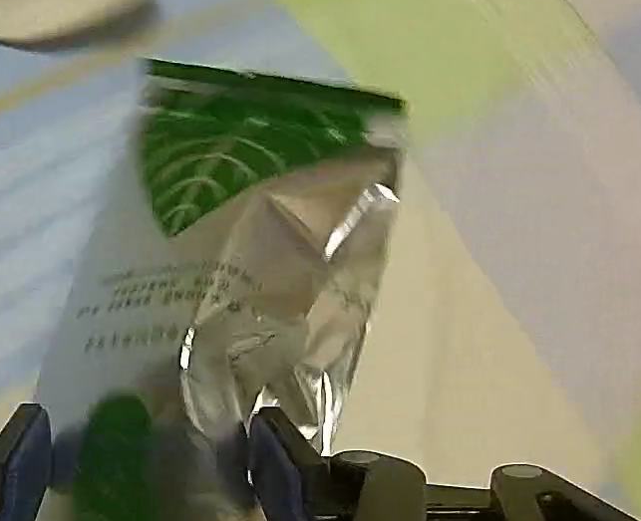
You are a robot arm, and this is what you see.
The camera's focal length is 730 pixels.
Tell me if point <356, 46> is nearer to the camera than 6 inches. No.
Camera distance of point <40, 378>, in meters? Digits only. 0.171
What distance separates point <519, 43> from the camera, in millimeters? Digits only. 319
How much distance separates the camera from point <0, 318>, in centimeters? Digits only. 17.3
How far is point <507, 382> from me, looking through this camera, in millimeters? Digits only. 245
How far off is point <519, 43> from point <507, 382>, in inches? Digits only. 6.2
